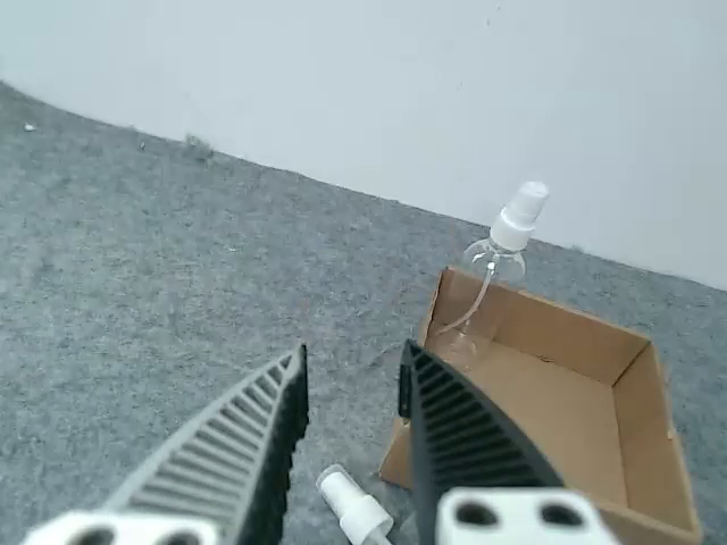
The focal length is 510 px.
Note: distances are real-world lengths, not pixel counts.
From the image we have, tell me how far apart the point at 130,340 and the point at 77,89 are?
0.395 meters

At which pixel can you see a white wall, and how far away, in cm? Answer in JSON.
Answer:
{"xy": [454, 92], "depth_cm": 53.1}

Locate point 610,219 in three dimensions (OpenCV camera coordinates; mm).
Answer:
(284, -66, 598)

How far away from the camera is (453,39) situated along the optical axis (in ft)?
1.641

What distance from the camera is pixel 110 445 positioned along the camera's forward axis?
0.304 m

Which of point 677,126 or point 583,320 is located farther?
point 677,126

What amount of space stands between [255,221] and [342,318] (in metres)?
0.139

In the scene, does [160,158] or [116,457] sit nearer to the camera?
[116,457]

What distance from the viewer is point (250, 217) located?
49.1 cm

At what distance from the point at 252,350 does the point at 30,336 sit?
0.487 feet

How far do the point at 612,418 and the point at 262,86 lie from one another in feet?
1.549

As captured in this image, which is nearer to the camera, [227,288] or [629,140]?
[227,288]

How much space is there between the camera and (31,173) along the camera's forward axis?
18.67 inches

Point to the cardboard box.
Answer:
[636, 387]

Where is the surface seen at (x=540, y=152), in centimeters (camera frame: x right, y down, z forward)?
(19.0, -13.6, 56.1)

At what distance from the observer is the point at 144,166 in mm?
515

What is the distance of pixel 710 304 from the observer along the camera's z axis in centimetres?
56.6

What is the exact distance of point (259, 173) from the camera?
546 mm

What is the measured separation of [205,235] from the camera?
1.507 feet
